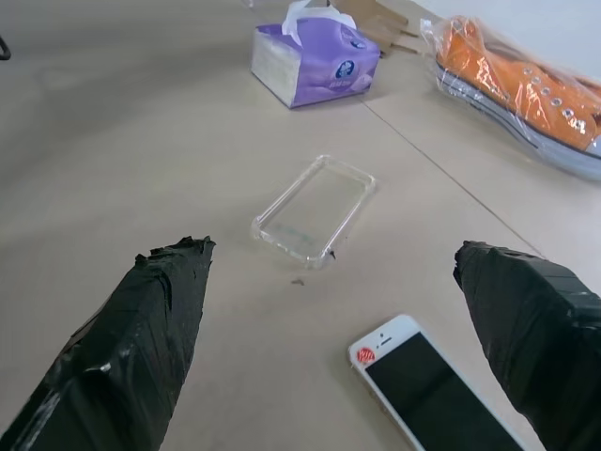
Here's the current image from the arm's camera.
camera-to-case distance	311 mm.
the case grasp width	64 mm.
camera range to the phone	220 mm.
